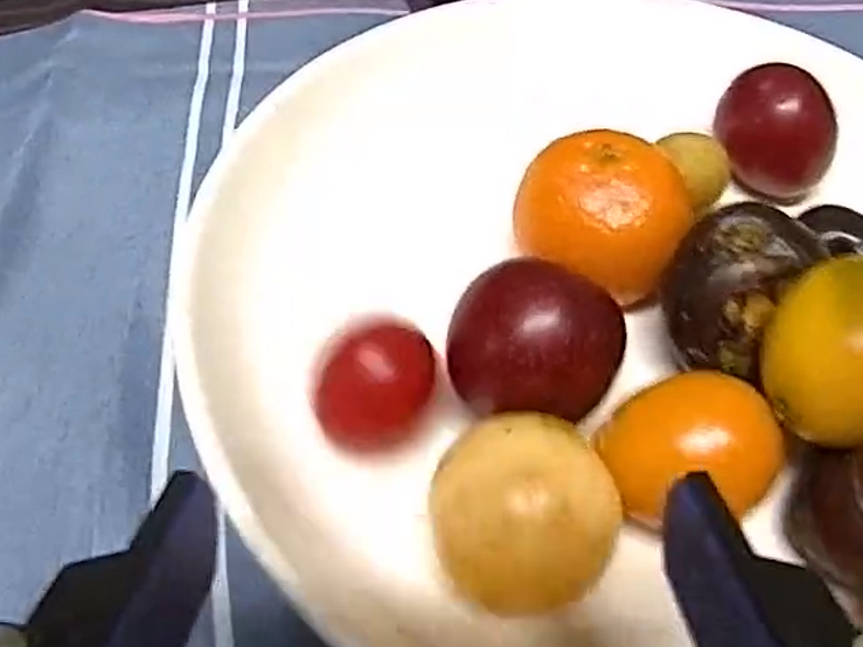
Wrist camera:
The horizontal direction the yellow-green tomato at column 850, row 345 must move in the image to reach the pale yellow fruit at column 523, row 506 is left.
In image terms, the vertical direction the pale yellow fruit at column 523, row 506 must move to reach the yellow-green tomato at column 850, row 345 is up.
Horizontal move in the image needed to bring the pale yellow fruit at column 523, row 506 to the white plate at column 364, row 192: left.
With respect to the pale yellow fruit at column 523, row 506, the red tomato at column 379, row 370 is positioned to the left in the frame.
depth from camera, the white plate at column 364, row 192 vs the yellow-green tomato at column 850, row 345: farther
